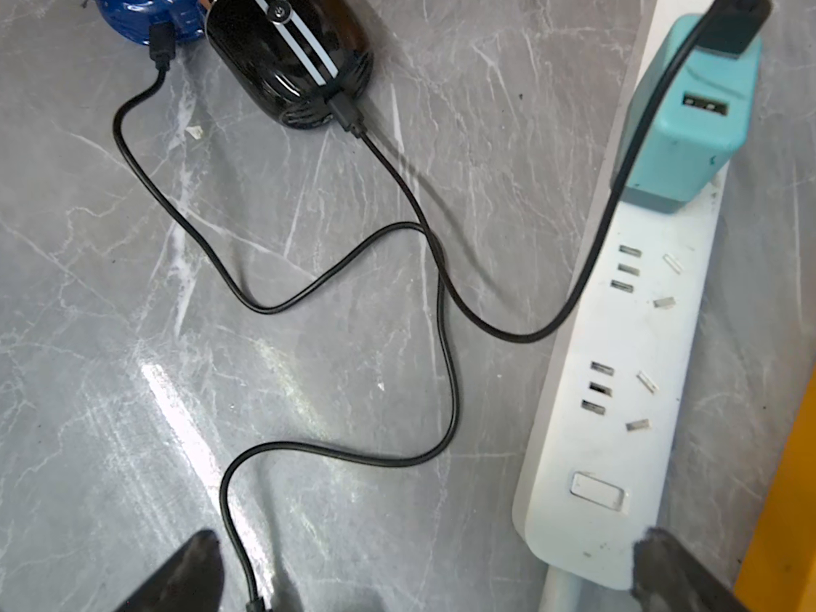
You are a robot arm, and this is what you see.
[INFO] tool tip to the white power strip at (x=588, y=495): 8.2 centimetres
[INFO] the teal charger at (x=700, y=129) lateral position vs fingertips: 7.3 centimetres to the right
[INFO] vertical error from the tool axis to the teal charger at (x=700, y=129), wrist view: 6.2 centimetres up
[INFO] the teal charger at (x=700, y=129) approach-axis distance ahead of gripper: 7.6 centimetres
